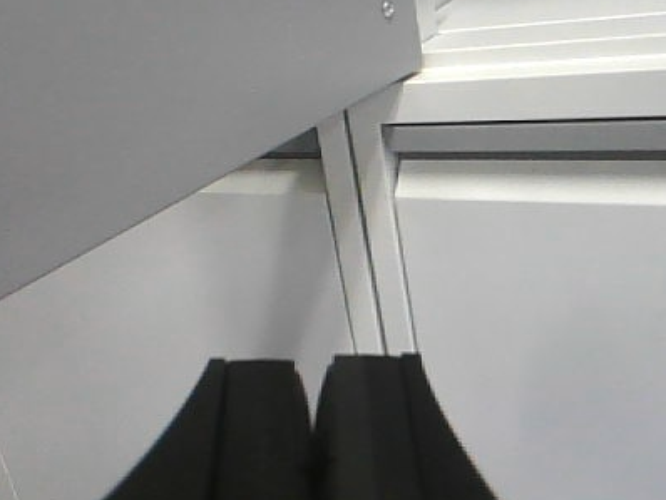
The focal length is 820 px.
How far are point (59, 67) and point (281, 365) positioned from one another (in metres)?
0.187

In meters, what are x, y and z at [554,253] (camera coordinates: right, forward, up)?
(0.119, 0.452, -0.002)

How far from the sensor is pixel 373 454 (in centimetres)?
9.1

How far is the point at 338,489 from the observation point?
85 millimetres

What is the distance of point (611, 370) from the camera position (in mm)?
465

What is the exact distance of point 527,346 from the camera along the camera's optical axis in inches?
19.08

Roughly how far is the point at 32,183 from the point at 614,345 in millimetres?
324

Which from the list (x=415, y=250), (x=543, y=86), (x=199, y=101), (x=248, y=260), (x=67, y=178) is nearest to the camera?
(x=67, y=178)

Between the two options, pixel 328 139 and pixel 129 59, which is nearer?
pixel 129 59

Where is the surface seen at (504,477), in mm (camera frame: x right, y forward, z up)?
(107, 535, -143)

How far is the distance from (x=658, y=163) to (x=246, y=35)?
21.8 centimetres

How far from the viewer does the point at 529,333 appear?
0.480 m

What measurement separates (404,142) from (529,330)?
129 mm

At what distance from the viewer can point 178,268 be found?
0.597 metres

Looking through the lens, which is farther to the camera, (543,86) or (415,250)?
(415,250)

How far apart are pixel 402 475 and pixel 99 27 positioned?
22.8 cm

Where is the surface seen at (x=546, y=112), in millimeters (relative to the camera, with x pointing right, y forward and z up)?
(108, 421, 70)

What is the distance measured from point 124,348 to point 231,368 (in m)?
0.580

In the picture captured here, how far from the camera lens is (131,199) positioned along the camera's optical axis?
11.61 inches

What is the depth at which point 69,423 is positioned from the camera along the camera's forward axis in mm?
756

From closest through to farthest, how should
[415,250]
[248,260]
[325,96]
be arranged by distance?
1. [325,96]
2. [415,250]
3. [248,260]

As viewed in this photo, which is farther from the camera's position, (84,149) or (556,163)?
(556,163)

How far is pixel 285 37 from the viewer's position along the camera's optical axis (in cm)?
35.5
